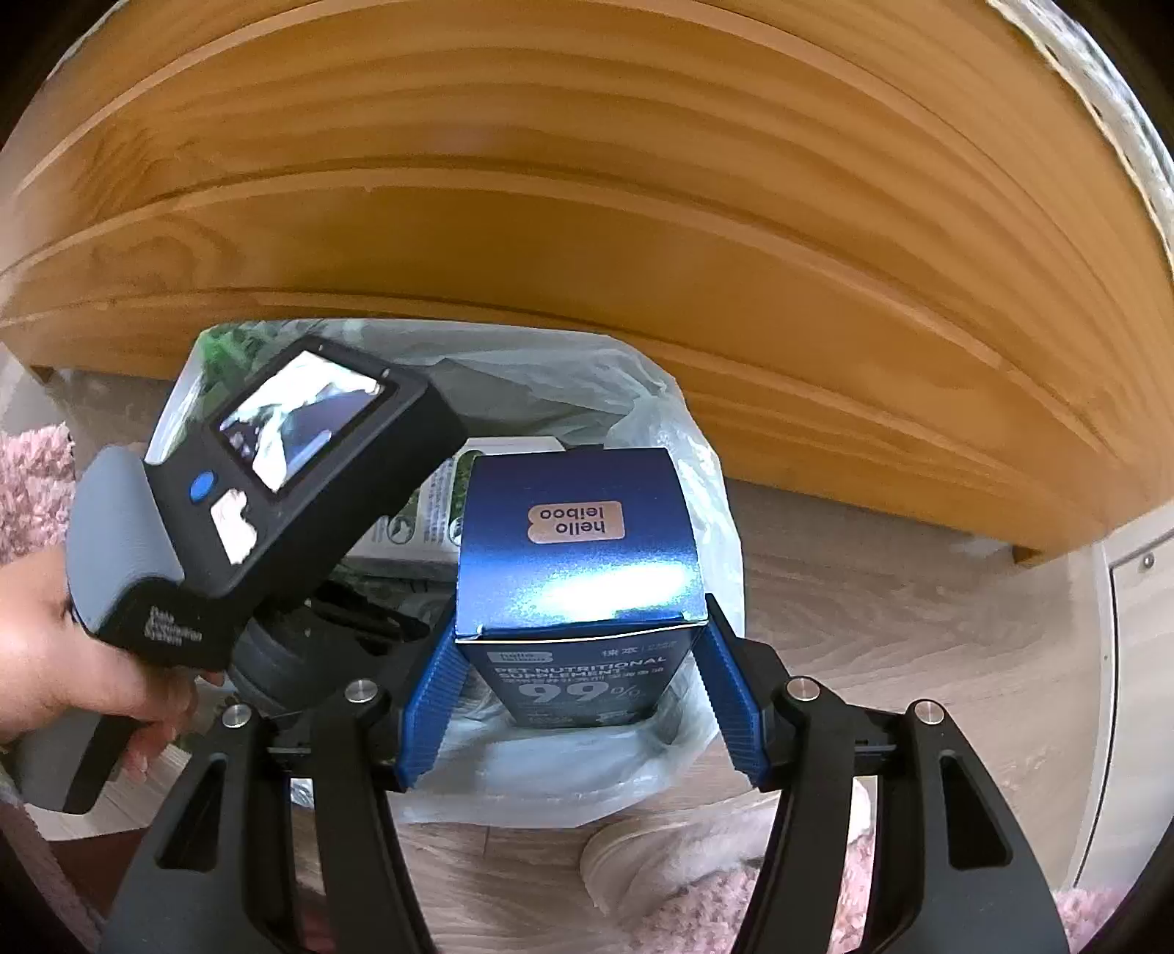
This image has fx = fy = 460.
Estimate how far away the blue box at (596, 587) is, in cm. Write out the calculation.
Actual size ~ 5.9 cm
Endpoints: (457, 594), (702, 582)
Size in the image = sqrt((702 - 457)**2 + (594 - 582)**2) = 245 px
Depth = focal length * actual size / size in the image = 460 * 5.9 / 245 = 11.1 cm
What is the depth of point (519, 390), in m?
0.239
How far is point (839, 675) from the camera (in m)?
0.347
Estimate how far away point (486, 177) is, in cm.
13.9
